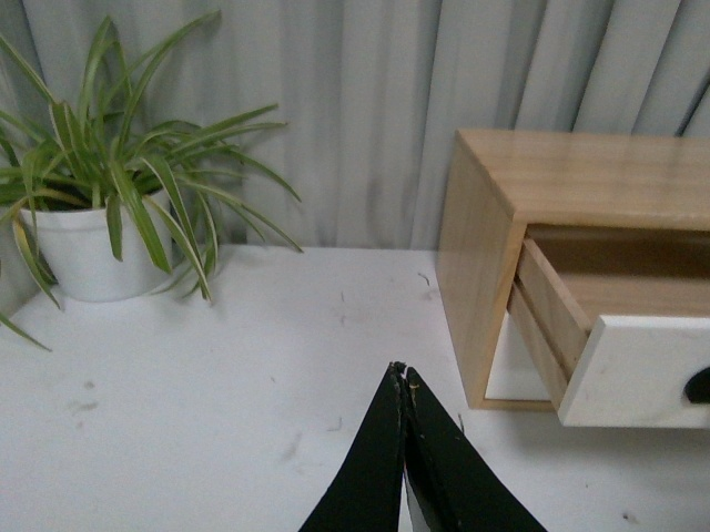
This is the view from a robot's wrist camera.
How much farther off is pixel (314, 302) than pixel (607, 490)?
about 21.6 centimetres
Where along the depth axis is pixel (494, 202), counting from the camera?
about 37.4 centimetres
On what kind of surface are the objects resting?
A white, slightly marked flat surface
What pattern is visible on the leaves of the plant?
The leaves bear lengthwise stripes in green and a paler shade.
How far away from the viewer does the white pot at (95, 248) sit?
about 51.1 centimetres
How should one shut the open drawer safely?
Push its front gently inward, keeping fingers clear
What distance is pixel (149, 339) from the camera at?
about 50.5 centimetres
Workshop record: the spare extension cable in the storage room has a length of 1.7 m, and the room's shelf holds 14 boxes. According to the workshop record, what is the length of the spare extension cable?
The spare extension cable has a length of 1.7 m.
